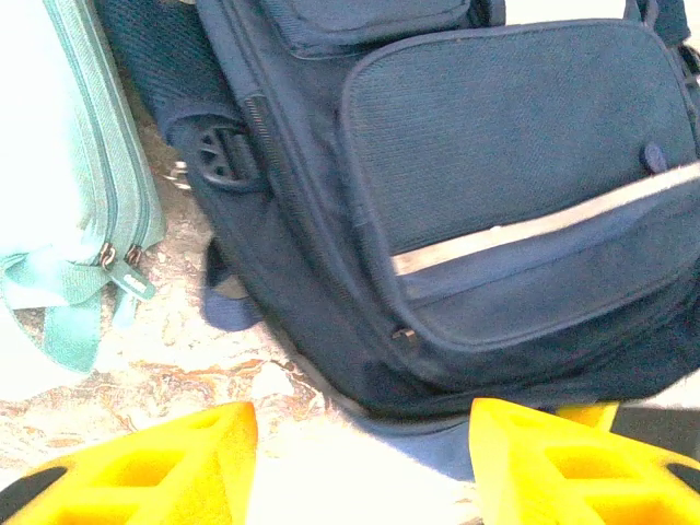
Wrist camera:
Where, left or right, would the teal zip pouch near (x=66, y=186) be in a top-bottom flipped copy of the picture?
left

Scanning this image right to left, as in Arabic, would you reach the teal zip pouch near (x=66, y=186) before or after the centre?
after

